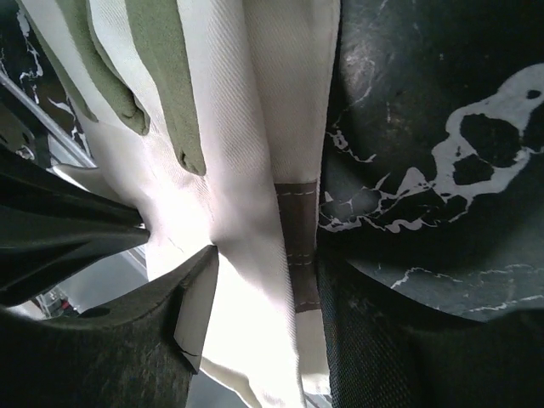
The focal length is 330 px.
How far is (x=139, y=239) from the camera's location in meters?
0.196

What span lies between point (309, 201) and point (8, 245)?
0.385 ft

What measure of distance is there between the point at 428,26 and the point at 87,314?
0.103 meters

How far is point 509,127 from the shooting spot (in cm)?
8.3

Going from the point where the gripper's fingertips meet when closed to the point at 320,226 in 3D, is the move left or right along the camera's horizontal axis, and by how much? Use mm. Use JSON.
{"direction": "right", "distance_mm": 23}

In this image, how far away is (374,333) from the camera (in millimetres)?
66

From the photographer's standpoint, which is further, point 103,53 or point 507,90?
point 103,53

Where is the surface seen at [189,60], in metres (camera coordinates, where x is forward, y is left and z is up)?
(0.091, 0.023, 0.040)

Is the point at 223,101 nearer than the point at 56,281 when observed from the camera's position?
Yes

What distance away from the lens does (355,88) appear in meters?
0.099

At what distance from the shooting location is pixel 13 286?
0.170 m

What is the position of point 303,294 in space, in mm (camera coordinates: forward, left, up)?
(146, -13, -38)

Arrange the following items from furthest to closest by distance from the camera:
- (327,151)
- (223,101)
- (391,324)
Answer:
1. (327,151)
2. (223,101)
3. (391,324)

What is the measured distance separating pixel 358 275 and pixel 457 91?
0.190ft

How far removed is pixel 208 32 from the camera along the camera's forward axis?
0.270ft

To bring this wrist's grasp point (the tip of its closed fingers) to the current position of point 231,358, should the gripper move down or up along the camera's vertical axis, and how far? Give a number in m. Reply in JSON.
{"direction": "down", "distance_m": 0.073}

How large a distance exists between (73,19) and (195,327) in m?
0.107

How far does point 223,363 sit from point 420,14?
208 millimetres

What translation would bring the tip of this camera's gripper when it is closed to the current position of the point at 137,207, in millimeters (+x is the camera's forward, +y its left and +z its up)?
(46, 77, 19)

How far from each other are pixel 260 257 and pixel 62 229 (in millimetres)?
97

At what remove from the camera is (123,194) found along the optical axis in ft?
0.614

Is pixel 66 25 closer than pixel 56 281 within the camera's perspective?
Yes

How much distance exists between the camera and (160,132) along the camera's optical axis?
0.128 metres

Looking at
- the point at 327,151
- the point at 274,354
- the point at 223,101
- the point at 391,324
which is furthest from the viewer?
the point at 274,354

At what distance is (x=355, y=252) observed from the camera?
5.50 inches

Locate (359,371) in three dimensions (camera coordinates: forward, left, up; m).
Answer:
(0.076, -0.020, -0.038)

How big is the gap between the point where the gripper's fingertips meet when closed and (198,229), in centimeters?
3.5
